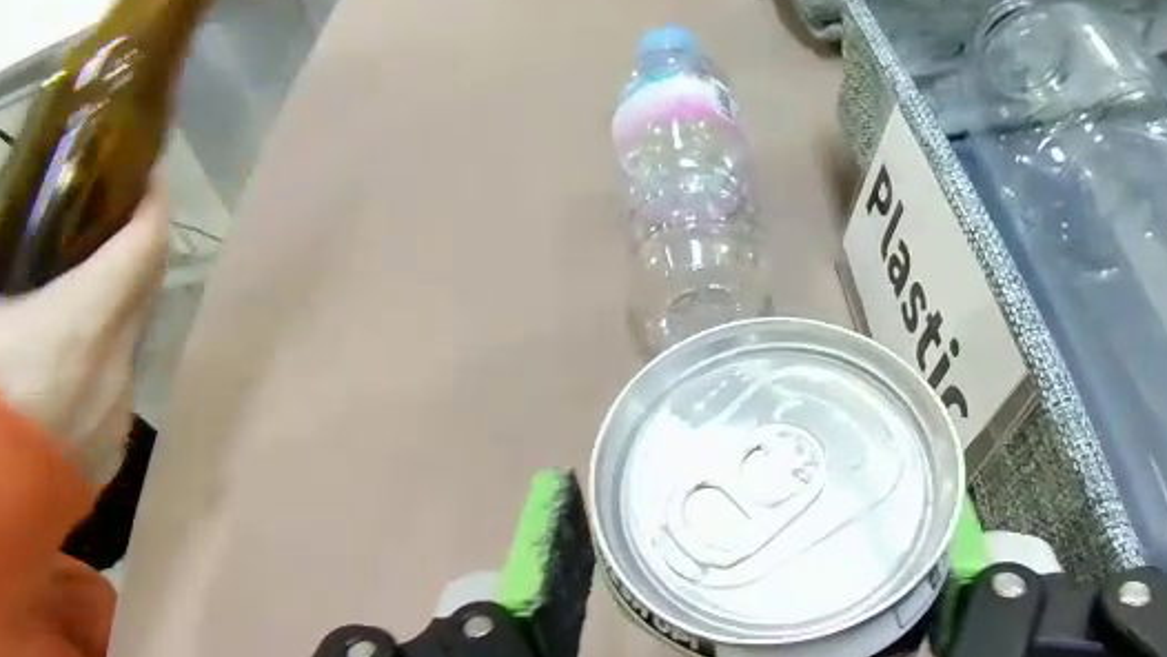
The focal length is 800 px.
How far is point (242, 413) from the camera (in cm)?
28.6
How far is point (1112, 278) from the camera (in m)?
0.277
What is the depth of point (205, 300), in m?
0.335
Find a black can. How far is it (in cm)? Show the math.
Pixel: (773, 496)
Endpoints: (595, 541), (948, 541)
Size in pixels = 948 - 595 = 353 px
Actual size: about 4.9 cm
Depth = focal length * actual size / size in pixels = 800 * 4.9 / 353 = 11.1 cm
